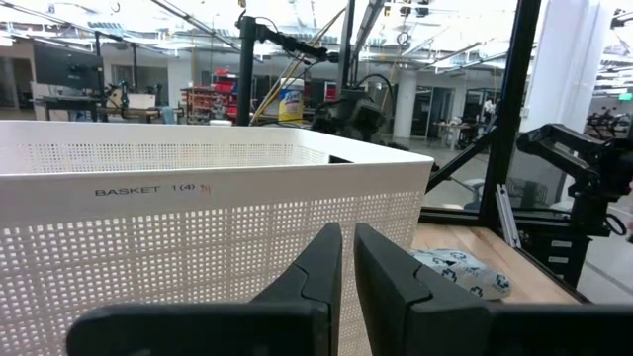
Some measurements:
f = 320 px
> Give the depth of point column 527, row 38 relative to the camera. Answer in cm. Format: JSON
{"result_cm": 66.1}
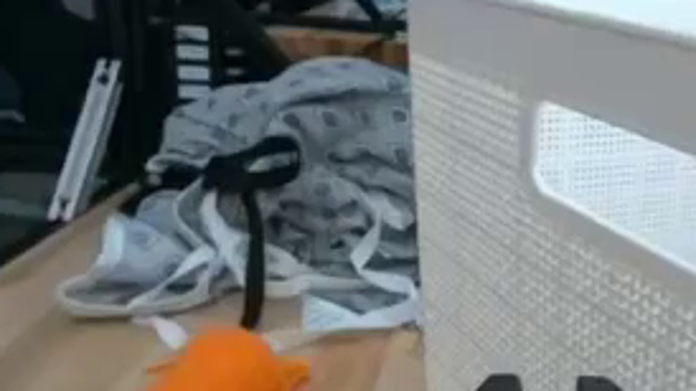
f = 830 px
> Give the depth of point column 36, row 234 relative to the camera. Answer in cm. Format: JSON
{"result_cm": 67.4}
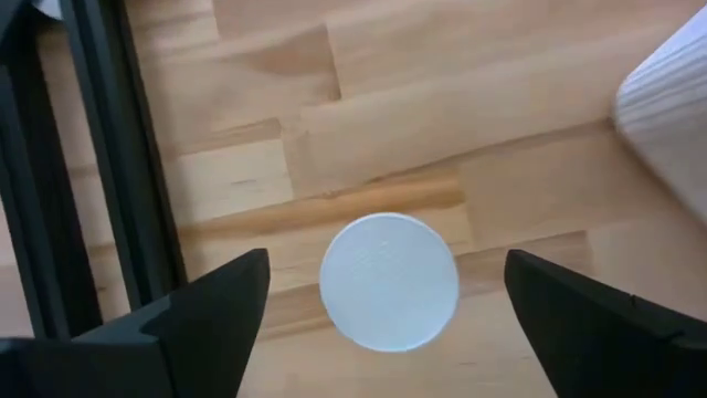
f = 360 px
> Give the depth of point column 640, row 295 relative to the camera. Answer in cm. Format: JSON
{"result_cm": 19.2}
